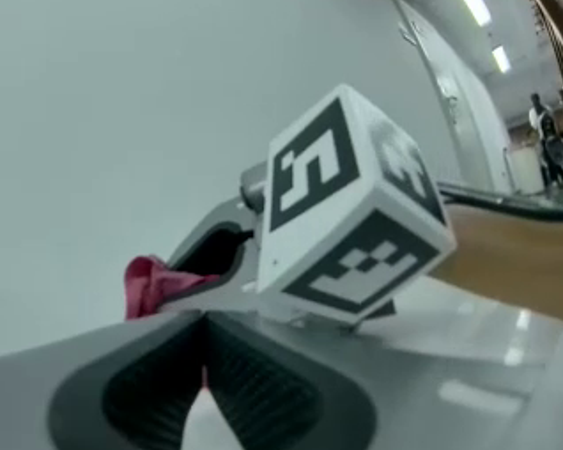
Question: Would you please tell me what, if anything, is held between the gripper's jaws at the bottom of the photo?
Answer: Nothing appears to be held.

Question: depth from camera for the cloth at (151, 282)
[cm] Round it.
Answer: About 19 centimetres from the camera.

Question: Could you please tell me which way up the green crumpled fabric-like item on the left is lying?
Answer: The crumpled item is pinkish-red, not green.

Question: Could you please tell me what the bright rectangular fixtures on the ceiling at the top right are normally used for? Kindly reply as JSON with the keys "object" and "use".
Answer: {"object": "ceiling lights", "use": "lighting up the room"}

